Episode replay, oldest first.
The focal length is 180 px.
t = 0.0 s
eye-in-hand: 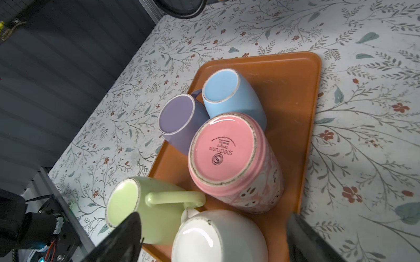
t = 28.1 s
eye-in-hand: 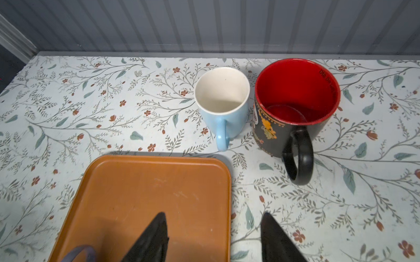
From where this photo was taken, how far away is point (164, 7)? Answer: 0.391 metres
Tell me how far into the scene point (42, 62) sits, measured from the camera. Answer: 0.541 metres
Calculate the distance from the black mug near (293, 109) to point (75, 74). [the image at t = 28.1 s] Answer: 0.559 metres
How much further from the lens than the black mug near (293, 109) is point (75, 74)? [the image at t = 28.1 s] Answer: 0.164 metres
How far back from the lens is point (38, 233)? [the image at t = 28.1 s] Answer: 0.313 metres
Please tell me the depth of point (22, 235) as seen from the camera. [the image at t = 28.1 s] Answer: 0.316 metres
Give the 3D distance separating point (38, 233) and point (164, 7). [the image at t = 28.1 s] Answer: 0.471 metres
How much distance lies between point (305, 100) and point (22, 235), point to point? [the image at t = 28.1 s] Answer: 0.524 metres
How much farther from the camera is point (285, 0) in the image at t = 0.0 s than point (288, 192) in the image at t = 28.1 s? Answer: 0.146 metres
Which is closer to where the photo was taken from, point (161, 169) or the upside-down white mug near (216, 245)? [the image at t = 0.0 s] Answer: the upside-down white mug near (216, 245)
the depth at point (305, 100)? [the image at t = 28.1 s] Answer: 0.291 metres
